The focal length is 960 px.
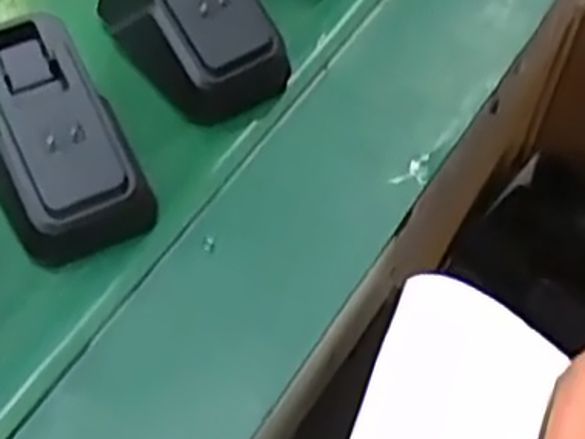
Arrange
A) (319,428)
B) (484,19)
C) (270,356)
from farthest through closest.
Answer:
(484,19)
(319,428)
(270,356)

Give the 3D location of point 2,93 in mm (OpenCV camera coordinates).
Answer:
(-84, -36, 275)

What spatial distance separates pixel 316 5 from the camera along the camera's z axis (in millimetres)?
360

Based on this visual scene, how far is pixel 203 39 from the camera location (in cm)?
30.9

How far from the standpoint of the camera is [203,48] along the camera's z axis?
0.308 metres

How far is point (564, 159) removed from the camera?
0.982 metres

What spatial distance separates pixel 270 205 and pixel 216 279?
0.030 metres

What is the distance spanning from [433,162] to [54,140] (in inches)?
4.65

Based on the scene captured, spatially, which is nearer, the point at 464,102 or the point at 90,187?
the point at 90,187

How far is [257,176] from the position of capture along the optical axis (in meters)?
0.293

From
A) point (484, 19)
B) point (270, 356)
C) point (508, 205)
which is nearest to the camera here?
point (270, 356)

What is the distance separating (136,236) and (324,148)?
6.5 centimetres

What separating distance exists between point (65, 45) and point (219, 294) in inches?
3.46

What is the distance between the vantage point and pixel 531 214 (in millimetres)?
954

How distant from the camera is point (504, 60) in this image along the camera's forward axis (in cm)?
33.5

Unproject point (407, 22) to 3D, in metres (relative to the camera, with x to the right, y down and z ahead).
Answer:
(0.040, -0.069, 0.340)

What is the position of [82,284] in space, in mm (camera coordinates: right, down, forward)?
(-63, 19, 283)

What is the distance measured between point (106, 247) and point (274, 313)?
55 mm

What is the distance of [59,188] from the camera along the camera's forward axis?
27.3 centimetres

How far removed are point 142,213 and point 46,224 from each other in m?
0.031

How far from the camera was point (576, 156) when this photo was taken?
0.944 m

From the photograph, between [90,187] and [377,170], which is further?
[377,170]

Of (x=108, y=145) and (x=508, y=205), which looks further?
(x=508, y=205)
